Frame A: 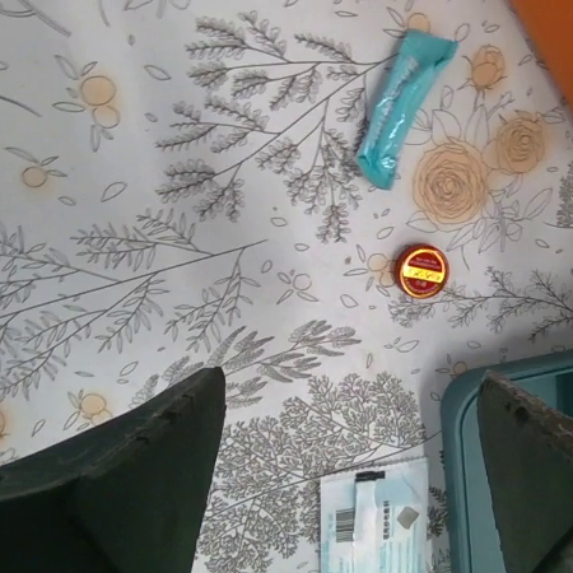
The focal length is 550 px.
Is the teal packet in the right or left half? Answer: right
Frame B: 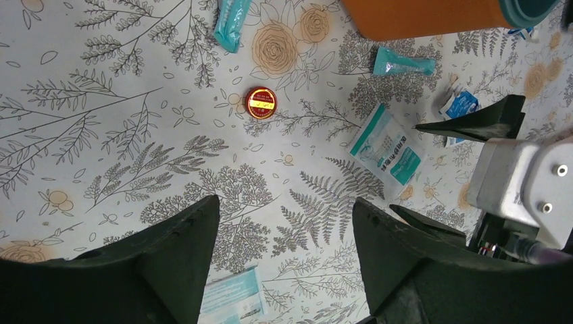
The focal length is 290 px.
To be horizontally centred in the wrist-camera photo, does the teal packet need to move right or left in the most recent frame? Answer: left
